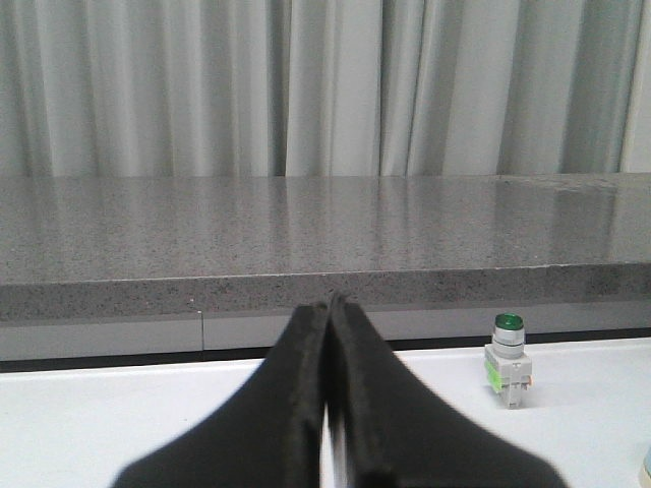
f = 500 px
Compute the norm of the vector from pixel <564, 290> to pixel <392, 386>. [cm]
About 54.1 cm, straight-line.

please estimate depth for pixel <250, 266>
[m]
Close to 0.539 m.

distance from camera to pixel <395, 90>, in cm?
Close to 111.5 cm.

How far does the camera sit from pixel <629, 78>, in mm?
Maybe 1184 mm.

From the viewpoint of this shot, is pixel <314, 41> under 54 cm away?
no

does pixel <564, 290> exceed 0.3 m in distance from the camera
yes

